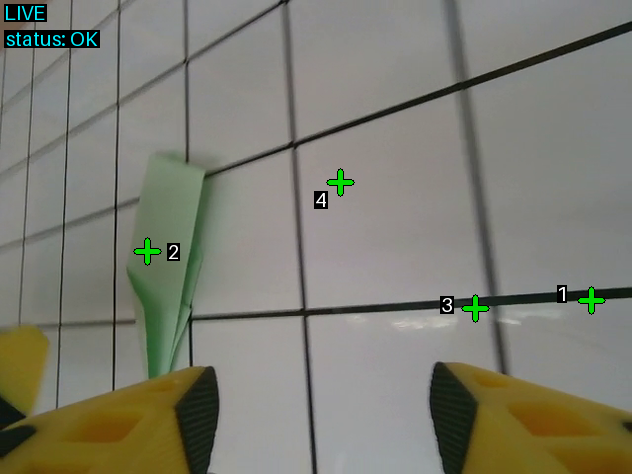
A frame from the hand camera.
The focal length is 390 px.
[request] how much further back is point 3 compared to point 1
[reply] Approx. 2.3 cm
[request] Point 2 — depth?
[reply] Approx. 31.0 cm
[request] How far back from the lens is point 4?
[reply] Approx. 21.5 cm
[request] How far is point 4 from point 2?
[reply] Approx. 18.1 cm
